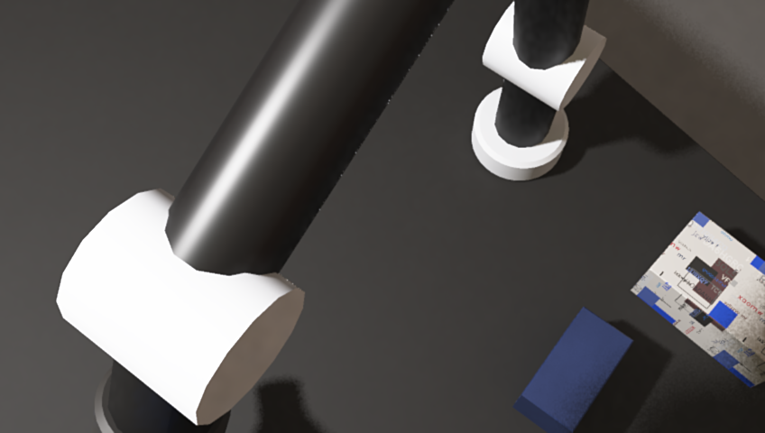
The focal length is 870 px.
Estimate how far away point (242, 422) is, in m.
0.722
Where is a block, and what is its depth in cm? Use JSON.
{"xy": [573, 373], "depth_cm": 67.7}
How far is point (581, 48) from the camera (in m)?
0.637
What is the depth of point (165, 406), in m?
0.353
